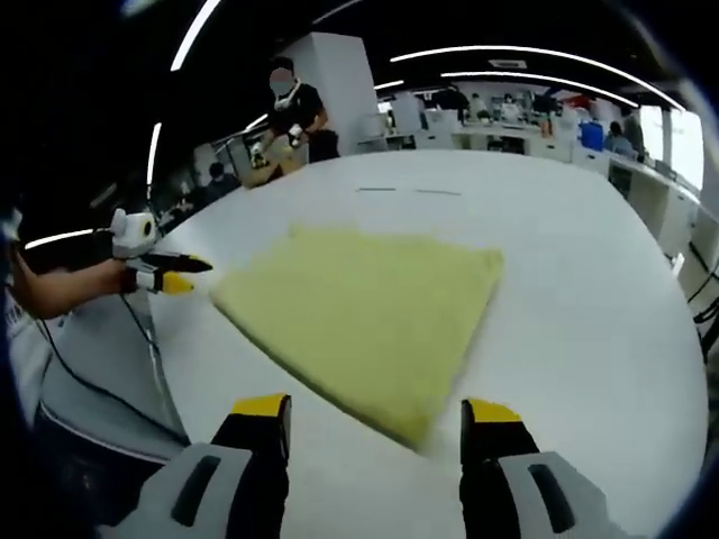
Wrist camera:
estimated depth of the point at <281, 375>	19.5 cm
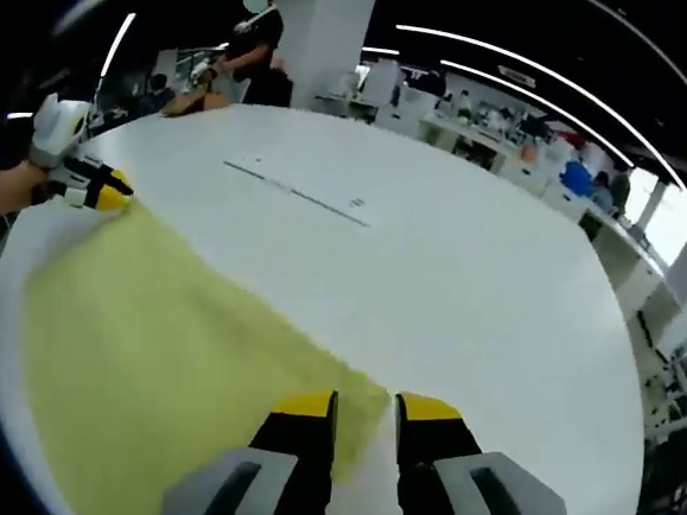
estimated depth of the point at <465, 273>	23.6 cm
